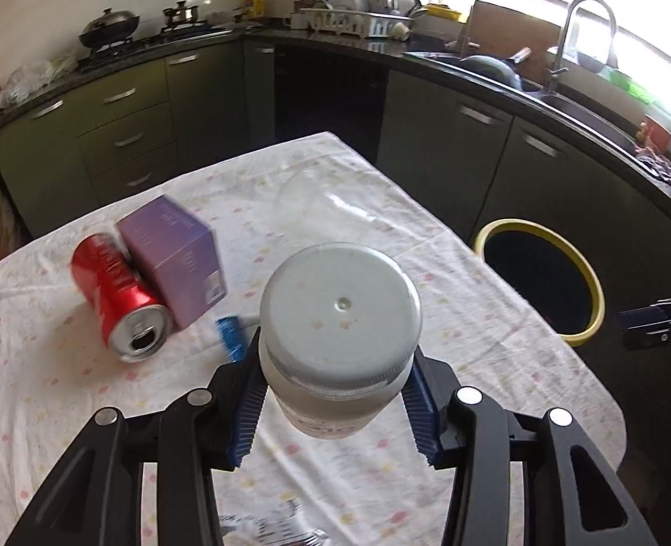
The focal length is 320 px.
Prompt: I want to know how far the surface at column 204, row 384 is from the camera. Give it in cm. Just the number.
Response: 22

Prompt: Tell me how much more distant the surface at column 586, row 301 is than the surface at column 406, row 458. Give it in cm. Just the number.
Response: 20

Prompt: From where this photo was taken, how far away is the surface at column 551, row 272? Give it in cm. Just the number.
Response: 47

Prompt: Let me check the distance from the surface at column 405, row 186 to the surface at column 551, row 272. Give it in cm. Just the number.
Response: 63

Prompt: Say how much deeper the surface at column 405, row 186 sits than the surface at column 140, row 285. Give it in cm. Just the number.
Response: 81

